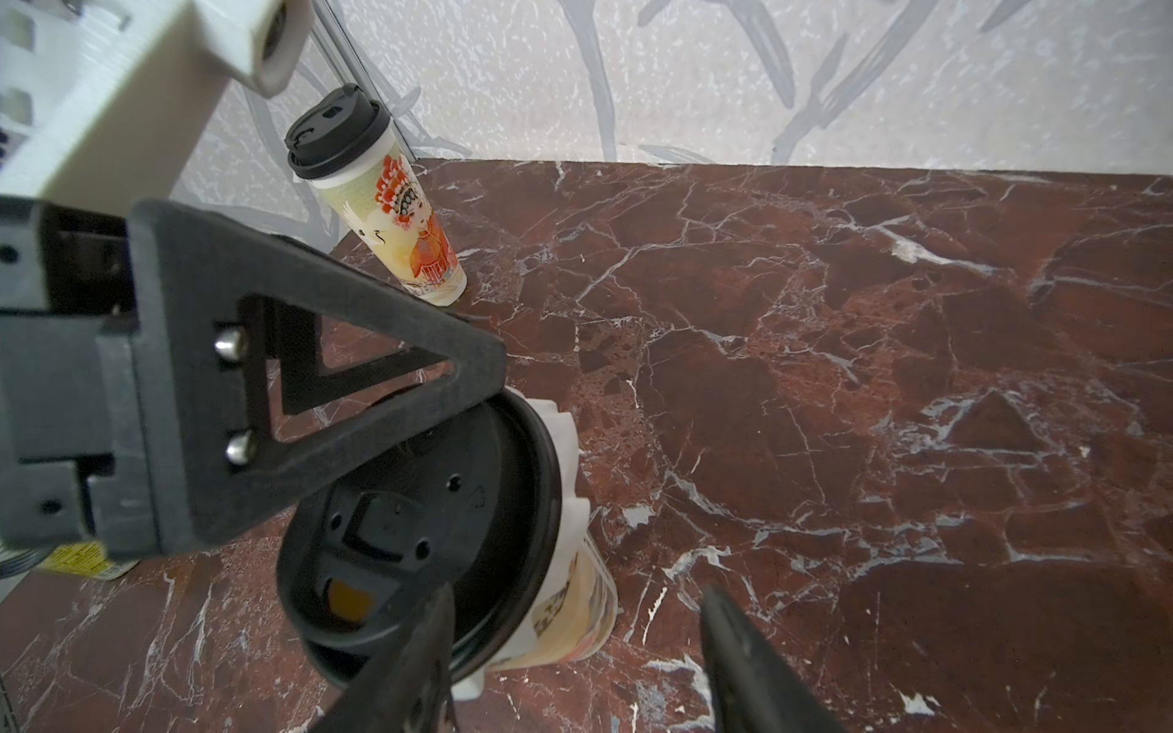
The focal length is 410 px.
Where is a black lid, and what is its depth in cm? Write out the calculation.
Pixel: (339, 128)
Opposite edges: (291, 167), (373, 100)
Size in the image = √((373 - 291)² + (167 - 100)²) = 106 px
Real size ≈ 8.4 cm
Distance = focal length × real size / size in the image = 410 × 8.4 / 106 = 32.5 cm
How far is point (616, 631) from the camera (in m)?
0.25
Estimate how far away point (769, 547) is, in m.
0.25
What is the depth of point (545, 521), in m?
0.11
